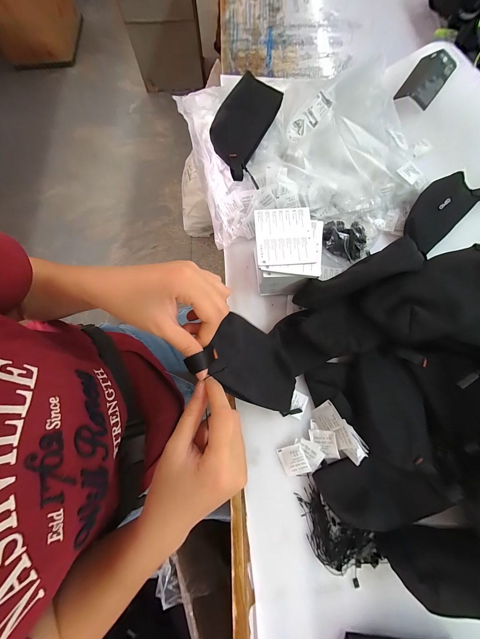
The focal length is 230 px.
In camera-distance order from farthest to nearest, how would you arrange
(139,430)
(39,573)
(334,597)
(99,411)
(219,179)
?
(219,179) → (334,597) → (139,430) → (99,411) → (39,573)

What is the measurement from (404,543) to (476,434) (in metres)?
0.177

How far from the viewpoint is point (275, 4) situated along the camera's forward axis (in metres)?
0.719

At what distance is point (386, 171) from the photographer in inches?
17.72

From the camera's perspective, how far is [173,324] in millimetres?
195

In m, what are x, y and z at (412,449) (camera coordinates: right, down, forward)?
(0.242, 0.183, 0.326)

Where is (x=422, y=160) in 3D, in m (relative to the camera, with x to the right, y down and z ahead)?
(0.418, -0.364, 0.533)

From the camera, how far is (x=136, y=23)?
4.489ft

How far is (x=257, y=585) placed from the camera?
12.91 inches

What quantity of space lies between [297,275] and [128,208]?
1408 millimetres

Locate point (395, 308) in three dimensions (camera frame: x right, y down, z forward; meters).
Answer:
(0.217, -0.016, 0.326)

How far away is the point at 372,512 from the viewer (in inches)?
12.47

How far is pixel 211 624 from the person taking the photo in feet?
1.474

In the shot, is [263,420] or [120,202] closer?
[263,420]

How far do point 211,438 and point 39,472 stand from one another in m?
0.137

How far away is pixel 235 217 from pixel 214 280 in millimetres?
276

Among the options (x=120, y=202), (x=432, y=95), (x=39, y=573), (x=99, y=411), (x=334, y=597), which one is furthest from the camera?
(x=120, y=202)

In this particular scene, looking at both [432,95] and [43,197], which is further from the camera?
[43,197]

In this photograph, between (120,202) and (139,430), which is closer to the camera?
(139,430)

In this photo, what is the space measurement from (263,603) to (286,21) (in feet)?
4.361

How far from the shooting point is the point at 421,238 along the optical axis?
0.452 metres

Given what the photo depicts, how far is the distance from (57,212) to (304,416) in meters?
1.796

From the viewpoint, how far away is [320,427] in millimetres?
364
